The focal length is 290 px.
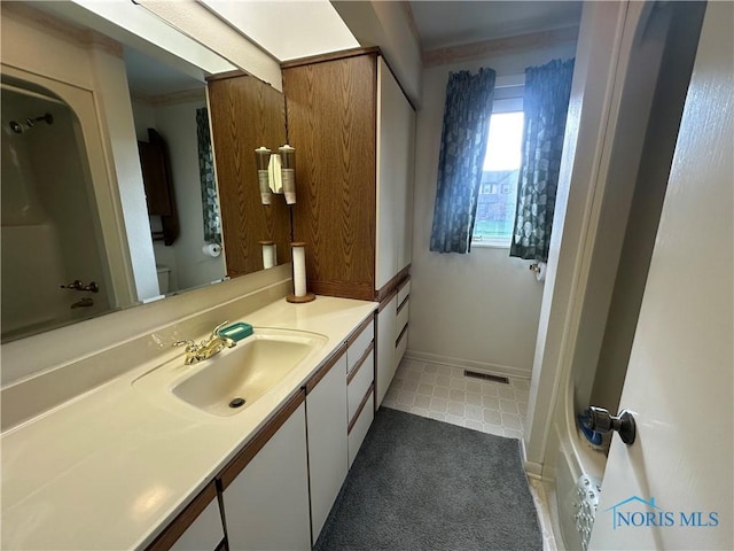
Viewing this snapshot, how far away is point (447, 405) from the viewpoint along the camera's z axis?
208 centimetres

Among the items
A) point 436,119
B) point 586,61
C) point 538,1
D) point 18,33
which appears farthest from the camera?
point 436,119

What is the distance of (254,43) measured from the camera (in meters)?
1.43

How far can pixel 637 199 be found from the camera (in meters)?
1.17

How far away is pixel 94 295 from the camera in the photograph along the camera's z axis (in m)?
0.86

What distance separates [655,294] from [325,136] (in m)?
1.53

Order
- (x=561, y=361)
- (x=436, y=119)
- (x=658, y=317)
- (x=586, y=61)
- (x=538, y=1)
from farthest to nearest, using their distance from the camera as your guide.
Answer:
(x=436, y=119)
(x=538, y=1)
(x=561, y=361)
(x=586, y=61)
(x=658, y=317)

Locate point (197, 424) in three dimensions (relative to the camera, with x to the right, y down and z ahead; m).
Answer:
(-0.42, 0.37, 0.71)

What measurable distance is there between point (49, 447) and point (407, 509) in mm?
1366

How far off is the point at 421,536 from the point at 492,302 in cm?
165

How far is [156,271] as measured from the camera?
104cm

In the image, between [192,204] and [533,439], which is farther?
[533,439]

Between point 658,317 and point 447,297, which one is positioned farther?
point 447,297

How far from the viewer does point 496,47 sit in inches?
78.6

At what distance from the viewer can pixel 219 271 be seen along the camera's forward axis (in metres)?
1.32

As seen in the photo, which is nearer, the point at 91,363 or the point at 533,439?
the point at 91,363

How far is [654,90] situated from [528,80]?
1062 mm

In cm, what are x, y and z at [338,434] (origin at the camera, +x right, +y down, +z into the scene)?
(-12, 71, 128)

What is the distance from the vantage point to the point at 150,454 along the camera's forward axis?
2.03 ft

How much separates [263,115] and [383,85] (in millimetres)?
656

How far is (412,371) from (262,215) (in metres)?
1.78

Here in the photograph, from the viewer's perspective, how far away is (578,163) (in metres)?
1.20

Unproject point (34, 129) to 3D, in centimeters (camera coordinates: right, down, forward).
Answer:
(-84, -37, 73)
